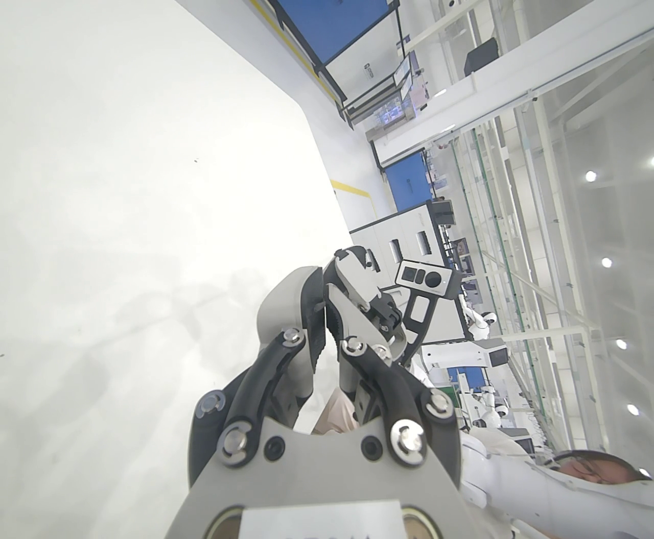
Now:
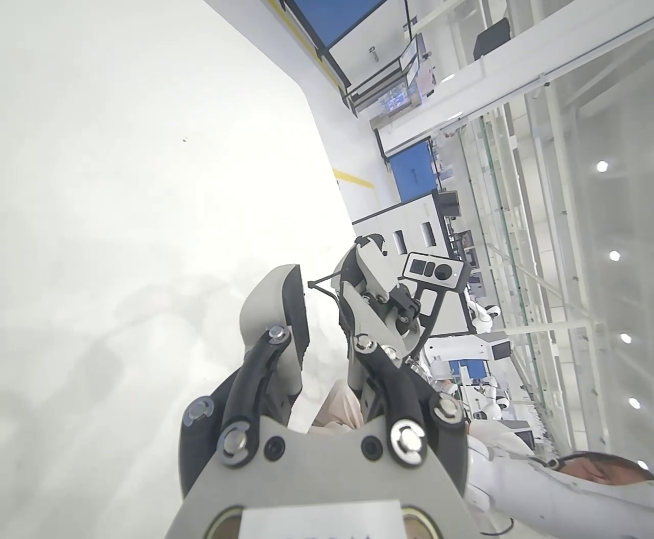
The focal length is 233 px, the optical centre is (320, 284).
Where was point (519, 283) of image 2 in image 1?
[514, 289]
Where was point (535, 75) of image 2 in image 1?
[523, 90]
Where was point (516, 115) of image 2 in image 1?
[506, 128]
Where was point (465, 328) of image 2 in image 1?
[461, 335]
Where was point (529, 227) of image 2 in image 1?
[523, 235]
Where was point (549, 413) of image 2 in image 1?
[549, 421]
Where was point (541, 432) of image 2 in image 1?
[542, 440]
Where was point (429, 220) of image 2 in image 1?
[424, 229]
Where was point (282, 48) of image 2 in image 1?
[280, 64]
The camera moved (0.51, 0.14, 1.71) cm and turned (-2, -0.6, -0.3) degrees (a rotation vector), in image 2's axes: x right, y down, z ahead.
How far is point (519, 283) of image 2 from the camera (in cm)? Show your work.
Match in image 1: (514, 289)
Lens distortion: small
Without the rotation = (514, 289) rotated by (2, 0.6, 0.3) degrees = (518, 282)
Shift in x = 518 - 519 = -1 px, too small to triangulate
Depth ≈ 401.0 cm
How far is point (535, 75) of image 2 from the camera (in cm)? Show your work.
Match in image 1: (523, 90)
Lens distortion: too large to triangulate
Depth ≈ 218.0 cm
